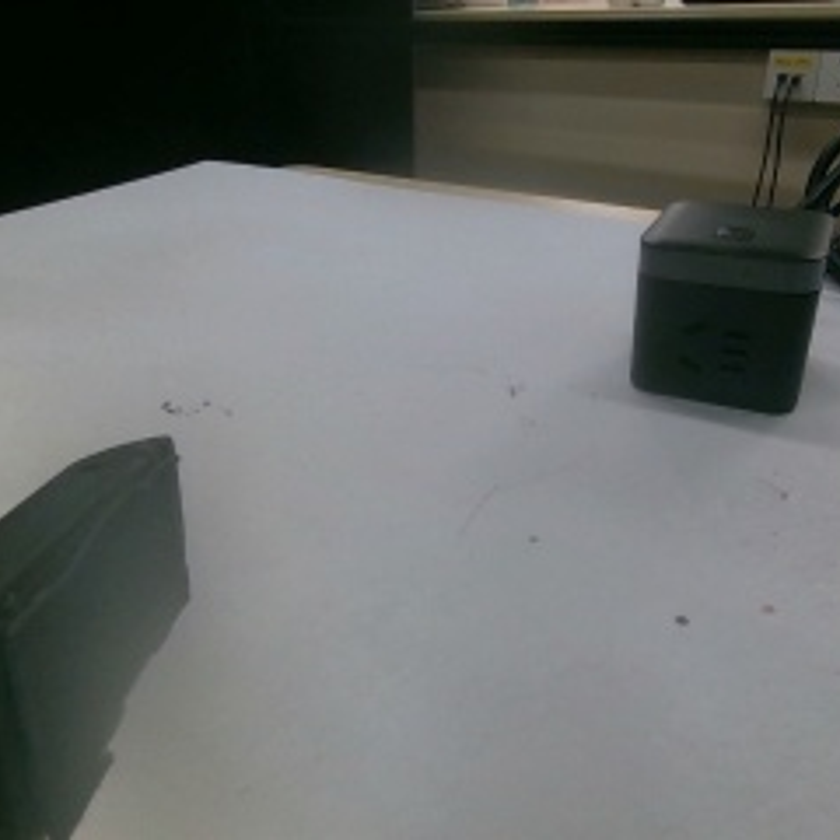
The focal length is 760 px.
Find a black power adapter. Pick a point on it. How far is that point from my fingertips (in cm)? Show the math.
Where the fingertips would meet: pixel (510, 463), depth ≈ 11.2 cm
Black power adapter: pixel (733, 253), depth ≈ 24.5 cm
Ahead = object depth - fingertip depth = 24.5 - 11.2 = 13.3 cm
Right of the fingertips ≈ 8.2 cm
Down from the fingertips ≈ -6.0 cm
Straight-line distance = √(ahead² + right² + down²) = √(13.3² + 8.2² + (-6.0)²) = 16.7 cm
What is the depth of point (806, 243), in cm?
24.9
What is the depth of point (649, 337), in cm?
27.0
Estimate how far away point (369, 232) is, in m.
0.471
